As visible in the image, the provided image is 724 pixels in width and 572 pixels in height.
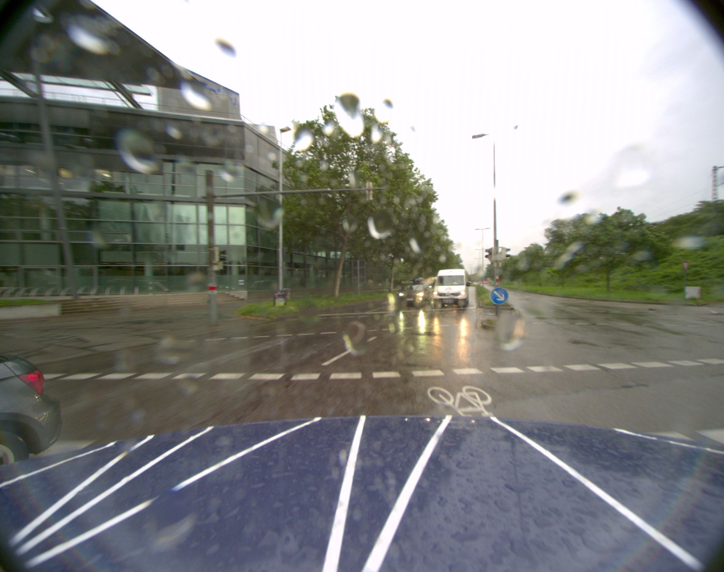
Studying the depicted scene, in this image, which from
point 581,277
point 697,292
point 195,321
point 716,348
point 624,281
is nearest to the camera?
point 716,348

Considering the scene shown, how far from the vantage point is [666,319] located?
36.3 ft

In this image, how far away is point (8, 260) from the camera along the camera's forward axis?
20.9 meters

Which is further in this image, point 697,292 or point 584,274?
point 584,274

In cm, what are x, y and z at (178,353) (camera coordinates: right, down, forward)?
(-494, 172, 678)

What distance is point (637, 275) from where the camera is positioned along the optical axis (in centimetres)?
3091

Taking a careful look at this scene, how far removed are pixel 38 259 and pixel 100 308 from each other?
1338cm

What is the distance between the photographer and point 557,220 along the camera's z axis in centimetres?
5471

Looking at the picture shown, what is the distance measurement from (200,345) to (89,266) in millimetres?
23583

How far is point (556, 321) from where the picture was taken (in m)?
10.8

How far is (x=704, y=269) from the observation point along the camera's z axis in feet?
75.4

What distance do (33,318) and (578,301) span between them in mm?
35887

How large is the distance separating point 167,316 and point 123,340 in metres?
6.21

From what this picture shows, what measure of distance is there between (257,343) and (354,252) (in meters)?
23.6

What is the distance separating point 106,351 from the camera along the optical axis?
704 cm

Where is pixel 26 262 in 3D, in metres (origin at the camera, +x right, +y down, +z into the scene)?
(-27.99, -2.21, 21.10)

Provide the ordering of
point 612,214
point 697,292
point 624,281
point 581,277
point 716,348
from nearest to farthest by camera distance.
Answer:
point 716,348, point 697,292, point 612,214, point 624,281, point 581,277

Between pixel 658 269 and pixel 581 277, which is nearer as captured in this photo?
pixel 658 269

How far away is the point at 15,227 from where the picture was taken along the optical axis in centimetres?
2536

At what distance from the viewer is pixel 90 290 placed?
22.0 metres

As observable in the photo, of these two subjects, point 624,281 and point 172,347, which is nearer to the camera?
point 172,347

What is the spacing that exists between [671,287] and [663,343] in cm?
2471

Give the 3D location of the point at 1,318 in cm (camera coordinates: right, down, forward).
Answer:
(-1675, 136, 1177)
